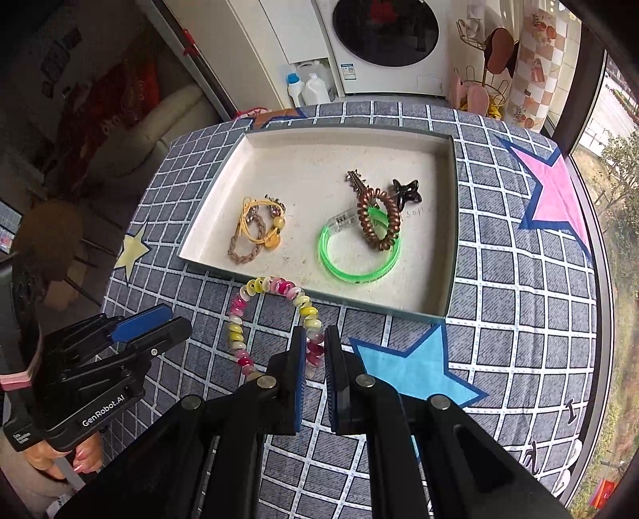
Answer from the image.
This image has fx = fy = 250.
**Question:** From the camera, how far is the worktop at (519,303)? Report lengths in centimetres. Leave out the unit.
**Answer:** 17.2

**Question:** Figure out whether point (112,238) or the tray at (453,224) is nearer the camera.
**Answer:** tray at (453,224)

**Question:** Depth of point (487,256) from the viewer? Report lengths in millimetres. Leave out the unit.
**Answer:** 199

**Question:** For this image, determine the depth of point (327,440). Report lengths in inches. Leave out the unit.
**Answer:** 7.3

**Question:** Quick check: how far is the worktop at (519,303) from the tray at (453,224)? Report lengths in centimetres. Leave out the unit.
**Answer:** 10.4

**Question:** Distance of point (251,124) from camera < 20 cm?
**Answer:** No

